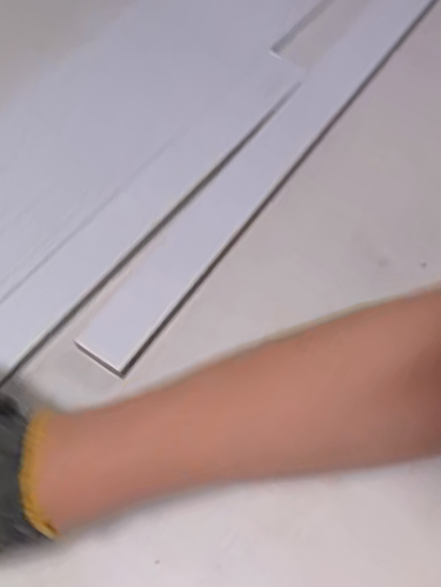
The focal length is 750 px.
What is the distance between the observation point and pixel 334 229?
1.684 ft

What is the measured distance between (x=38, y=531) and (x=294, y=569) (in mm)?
166

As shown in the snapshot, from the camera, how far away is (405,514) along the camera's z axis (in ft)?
1.457

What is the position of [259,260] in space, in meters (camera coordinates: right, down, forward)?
(0.027, -0.022, 0.513)

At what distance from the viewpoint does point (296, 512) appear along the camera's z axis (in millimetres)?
453

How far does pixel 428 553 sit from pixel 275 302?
0.191m

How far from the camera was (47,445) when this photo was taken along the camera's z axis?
14.08 inches

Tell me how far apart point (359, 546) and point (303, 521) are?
36 millimetres

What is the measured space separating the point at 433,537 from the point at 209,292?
0.216 meters

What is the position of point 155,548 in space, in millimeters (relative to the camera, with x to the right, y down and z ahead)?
(-39, 156, 455)

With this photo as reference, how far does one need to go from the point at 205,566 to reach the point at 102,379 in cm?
13.9

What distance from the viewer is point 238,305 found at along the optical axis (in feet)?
1.717

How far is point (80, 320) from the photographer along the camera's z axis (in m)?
0.533

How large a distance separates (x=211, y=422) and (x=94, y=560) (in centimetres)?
17.9

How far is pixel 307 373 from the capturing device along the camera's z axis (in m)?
0.314

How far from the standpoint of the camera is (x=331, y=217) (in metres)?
0.511

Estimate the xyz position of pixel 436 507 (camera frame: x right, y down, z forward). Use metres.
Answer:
(0.131, 0.130, 0.441)

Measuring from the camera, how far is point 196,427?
1.095 ft
